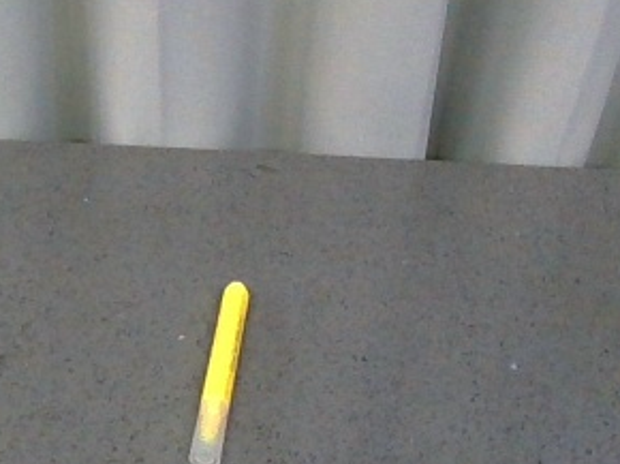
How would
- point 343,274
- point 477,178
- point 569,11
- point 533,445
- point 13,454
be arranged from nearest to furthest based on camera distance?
1. point 13,454
2. point 533,445
3. point 343,274
4. point 569,11
5. point 477,178

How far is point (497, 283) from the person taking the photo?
57.2cm

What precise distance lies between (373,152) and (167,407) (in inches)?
12.39

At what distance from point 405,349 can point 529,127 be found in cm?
26.3

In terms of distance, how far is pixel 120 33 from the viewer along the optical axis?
0.615 m

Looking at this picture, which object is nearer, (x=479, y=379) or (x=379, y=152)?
(x=479, y=379)

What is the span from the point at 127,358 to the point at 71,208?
0.527 ft

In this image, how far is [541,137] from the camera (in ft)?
2.274

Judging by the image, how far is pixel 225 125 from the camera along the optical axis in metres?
0.678

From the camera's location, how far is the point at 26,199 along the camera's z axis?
593 millimetres

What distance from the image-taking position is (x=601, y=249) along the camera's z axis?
2.026ft

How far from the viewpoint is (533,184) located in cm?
68.5

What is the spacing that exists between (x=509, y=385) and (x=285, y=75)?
0.990 ft

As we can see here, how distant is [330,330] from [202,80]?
0.238 meters

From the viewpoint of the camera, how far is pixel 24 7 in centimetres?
60.6

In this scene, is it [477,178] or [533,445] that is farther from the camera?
[477,178]

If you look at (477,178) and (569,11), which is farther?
(477,178)

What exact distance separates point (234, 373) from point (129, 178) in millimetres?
222

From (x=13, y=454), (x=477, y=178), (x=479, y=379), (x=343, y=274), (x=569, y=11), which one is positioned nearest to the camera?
(x=13, y=454)

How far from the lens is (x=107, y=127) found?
0.664m

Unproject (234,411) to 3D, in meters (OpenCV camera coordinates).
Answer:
(-0.040, 0.093, 0.449)

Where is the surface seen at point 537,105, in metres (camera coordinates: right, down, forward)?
(0.172, -0.097, 0.676)

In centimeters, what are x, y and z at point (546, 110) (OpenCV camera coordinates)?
(17.9, -9.4, 67.8)
